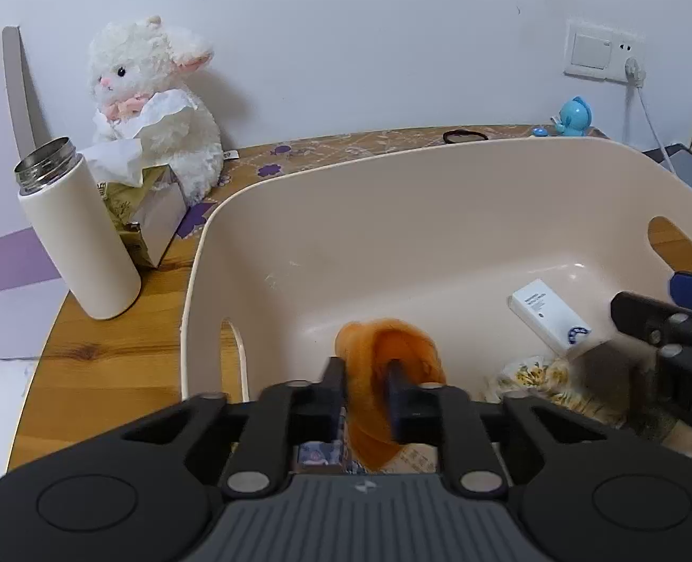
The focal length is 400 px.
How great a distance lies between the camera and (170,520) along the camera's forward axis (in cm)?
4.8

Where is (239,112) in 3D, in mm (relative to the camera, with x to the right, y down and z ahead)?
(-147, -228, 493)

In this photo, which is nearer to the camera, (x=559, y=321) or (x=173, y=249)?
(x=559, y=321)

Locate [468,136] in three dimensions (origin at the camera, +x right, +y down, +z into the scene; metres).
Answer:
(0.166, -0.197, 0.500)

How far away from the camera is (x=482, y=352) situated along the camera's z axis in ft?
0.837

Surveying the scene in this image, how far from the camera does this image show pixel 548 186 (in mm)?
256

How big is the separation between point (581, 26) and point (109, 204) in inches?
25.93

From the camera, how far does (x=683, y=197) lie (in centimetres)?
19.1

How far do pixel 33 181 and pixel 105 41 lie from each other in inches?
8.30

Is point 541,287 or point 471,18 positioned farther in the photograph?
point 471,18

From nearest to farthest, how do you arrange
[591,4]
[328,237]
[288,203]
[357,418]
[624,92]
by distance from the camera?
[357,418] → [288,203] → [328,237] → [591,4] → [624,92]

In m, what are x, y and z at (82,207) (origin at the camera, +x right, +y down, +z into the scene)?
(-0.201, -0.054, 0.250)

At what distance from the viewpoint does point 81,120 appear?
1.478 feet

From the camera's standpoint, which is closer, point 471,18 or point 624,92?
point 471,18

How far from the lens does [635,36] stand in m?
0.421

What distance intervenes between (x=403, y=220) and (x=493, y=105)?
39.0cm

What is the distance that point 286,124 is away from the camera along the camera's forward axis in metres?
0.515

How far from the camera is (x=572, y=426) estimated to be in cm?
7.5

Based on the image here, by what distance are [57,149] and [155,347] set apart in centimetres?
17.3

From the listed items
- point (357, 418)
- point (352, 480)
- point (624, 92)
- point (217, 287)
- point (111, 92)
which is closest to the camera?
point (352, 480)

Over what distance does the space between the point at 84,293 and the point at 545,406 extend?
13.43 inches

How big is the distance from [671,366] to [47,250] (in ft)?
1.260

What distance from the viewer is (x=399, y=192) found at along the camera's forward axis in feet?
0.779
